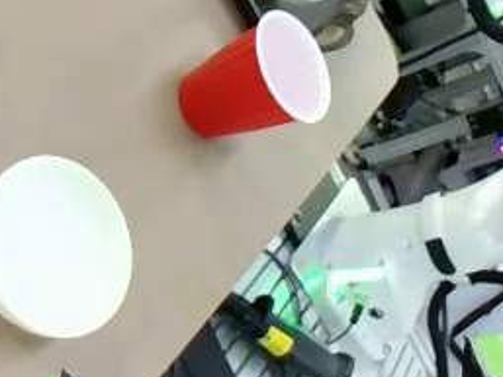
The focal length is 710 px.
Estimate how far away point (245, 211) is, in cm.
64.6
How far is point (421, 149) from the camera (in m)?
2.687
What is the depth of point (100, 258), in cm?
44.0
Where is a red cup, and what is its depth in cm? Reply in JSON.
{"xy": [265, 81], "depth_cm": 54.2}
